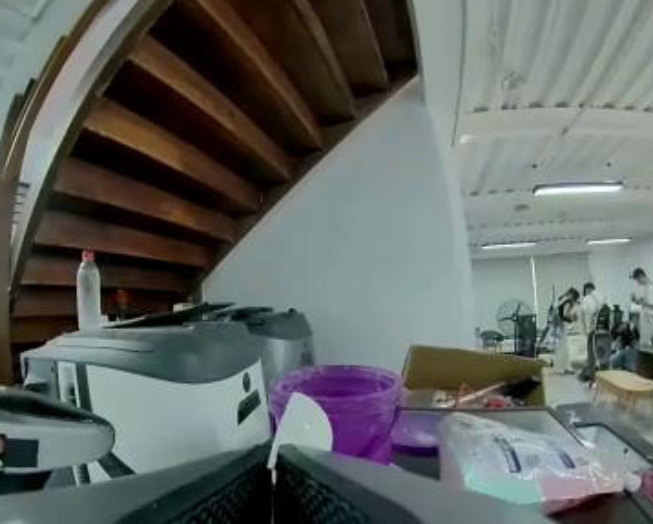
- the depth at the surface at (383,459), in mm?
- 269 millimeters
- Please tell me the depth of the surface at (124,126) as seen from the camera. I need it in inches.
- 33.6 inches
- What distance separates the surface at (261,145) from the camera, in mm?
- 1399 millimeters
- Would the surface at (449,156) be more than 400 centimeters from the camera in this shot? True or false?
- False
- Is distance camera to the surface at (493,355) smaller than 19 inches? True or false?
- False
